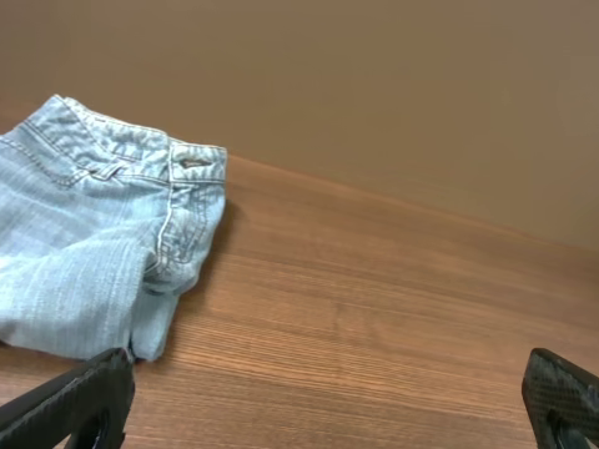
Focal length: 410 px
distance from camera to the spot at (187, 368), in inches? Round it. Return JSON.
=> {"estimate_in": 11}
Let me know the depth of the spot at (313, 99). (Unit: inches) Round it. Return JSON.
=> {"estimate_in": 22}
does the spot at (15, 164) exceed 29 in in distance from the camera
Return JSON.
=> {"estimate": false}
Which one is more in the foreground, the spot at (362, 91) or the spot at (105, 308)? Return JSON.
=> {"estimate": "spot at (105, 308)"}
Compare the depth of the spot at (61, 245) and the spot at (206, 26). Which is farther? Return JSON.
=> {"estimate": "spot at (206, 26)"}
